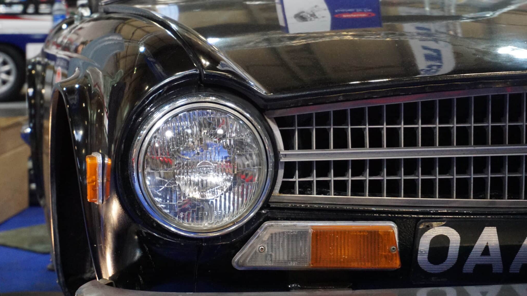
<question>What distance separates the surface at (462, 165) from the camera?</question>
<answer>Approx. 1515 mm</answer>
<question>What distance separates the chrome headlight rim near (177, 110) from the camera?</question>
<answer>Approx. 1422 mm</answer>
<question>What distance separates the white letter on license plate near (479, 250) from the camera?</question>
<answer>Approx. 1465 mm</answer>
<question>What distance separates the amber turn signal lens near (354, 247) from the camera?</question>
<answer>Approx. 1440 mm</answer>
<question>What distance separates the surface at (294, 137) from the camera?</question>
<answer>Approx. 1457 mm</answer>
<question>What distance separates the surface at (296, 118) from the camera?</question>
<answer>Approx. 1455 mm</answer>
